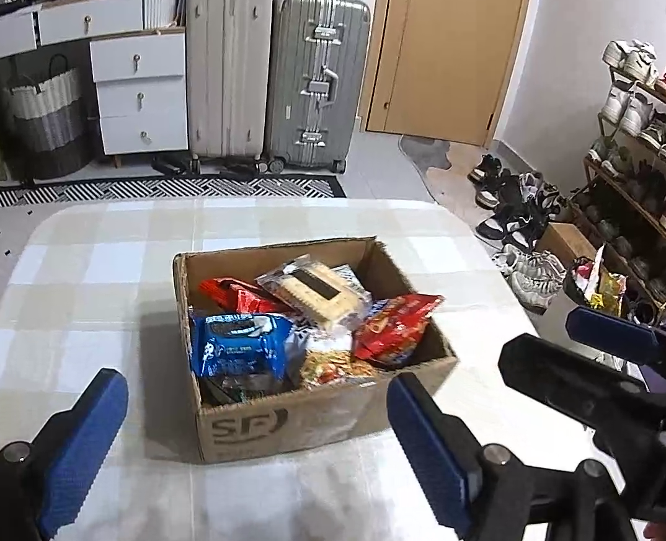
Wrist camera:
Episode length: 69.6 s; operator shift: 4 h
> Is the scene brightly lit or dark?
Brightly lit
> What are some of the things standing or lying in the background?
Suitcases, drawers, shoes, a rug, a door
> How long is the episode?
The episode is 69.6 s long.
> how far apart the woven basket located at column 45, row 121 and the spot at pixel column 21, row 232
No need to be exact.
Approximately 53cm
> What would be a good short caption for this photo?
Packaged snacks on a table
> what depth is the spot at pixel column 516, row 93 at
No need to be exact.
Approximately 248cm
